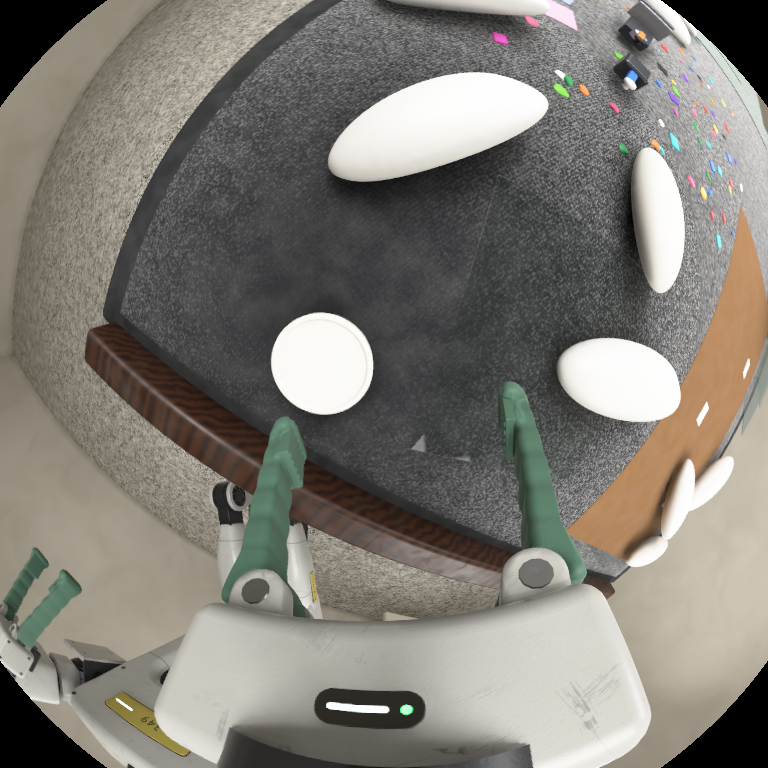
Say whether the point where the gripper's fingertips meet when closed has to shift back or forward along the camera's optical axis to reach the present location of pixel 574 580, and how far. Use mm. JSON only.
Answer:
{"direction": "back", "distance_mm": 124}

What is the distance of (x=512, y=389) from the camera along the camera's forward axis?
0.15m

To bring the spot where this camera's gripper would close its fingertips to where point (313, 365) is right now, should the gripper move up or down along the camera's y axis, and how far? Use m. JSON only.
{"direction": "up", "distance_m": 0.043}

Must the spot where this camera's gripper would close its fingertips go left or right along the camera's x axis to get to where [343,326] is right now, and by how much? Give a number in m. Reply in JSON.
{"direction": "left", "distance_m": 0.046}

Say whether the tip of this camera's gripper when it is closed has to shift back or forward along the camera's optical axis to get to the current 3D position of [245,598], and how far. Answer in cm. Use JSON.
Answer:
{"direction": "back", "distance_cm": 11.7}

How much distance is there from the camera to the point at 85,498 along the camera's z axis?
1.09 meters

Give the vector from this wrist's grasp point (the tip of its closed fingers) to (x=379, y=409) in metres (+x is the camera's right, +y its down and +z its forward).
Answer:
(-0.014, 0.007, 0.169)

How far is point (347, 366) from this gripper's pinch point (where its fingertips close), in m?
0.12

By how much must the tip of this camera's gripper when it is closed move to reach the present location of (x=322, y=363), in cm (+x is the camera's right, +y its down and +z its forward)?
(-6.9, -4.4, 10.1)

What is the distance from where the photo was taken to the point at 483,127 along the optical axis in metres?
0.17

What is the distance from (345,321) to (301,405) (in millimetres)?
99

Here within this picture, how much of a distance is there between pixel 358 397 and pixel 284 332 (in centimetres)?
9.8

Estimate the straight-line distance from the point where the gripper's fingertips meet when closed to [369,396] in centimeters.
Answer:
16.5

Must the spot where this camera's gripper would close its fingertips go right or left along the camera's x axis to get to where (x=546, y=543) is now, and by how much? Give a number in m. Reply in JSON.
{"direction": "right", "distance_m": 0.038}

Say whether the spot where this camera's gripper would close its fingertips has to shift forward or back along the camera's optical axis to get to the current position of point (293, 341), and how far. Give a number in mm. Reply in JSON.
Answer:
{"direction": "forward", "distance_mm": 93}

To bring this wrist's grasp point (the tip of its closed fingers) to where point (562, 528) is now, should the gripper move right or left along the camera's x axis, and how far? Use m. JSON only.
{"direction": "right", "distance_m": 0.044}

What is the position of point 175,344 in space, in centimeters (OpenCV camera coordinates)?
(-28.1, -5.3, 31.1)

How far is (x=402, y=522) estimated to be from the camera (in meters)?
0.37

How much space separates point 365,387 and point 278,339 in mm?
99

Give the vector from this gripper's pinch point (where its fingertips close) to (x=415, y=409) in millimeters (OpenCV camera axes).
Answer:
(30, 7, 169)
